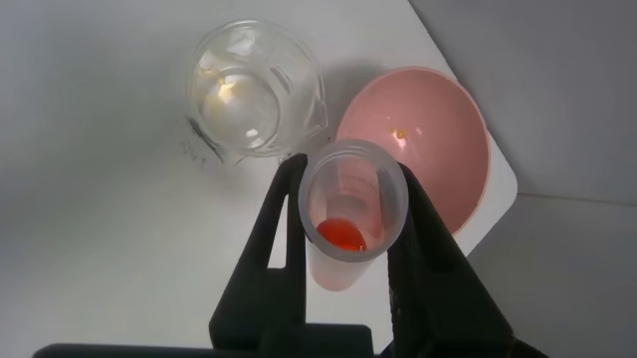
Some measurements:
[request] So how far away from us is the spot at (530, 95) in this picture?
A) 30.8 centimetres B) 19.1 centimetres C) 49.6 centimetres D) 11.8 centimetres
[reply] A
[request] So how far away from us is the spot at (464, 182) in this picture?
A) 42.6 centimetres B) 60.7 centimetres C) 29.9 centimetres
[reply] C
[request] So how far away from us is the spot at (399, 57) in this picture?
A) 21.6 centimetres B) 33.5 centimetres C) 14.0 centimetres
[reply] B
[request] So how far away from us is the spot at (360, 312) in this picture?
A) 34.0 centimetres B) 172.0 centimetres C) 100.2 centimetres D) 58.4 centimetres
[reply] A
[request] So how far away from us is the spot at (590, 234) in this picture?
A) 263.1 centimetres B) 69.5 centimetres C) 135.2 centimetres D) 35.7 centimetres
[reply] D
